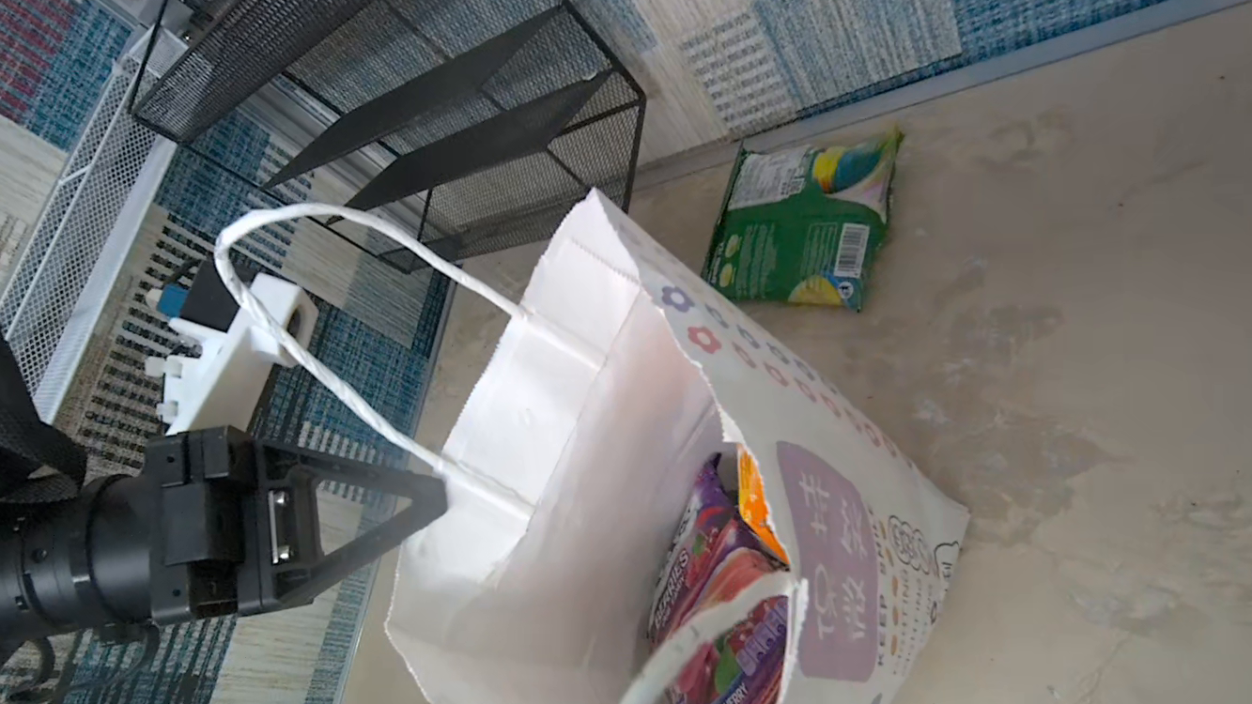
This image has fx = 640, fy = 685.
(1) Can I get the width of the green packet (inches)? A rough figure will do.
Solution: I'd estimate 5 inches.
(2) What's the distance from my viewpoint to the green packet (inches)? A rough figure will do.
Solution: Looks like 19 inches.
